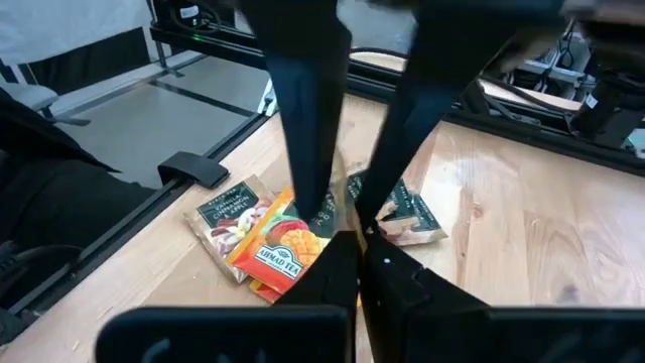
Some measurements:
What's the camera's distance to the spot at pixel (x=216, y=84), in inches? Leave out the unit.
85.8
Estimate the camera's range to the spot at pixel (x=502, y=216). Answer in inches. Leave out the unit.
11.5
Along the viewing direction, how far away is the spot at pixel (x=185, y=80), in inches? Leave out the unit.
85.7
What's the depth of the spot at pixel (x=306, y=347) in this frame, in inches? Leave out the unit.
1.4
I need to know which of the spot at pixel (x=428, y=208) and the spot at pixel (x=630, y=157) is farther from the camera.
spot at pixel (x=630, y=157)
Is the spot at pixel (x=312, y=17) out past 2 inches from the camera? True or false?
true
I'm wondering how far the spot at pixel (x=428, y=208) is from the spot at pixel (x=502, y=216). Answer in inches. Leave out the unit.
2.7
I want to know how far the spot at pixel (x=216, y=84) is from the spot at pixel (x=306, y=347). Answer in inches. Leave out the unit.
92.9
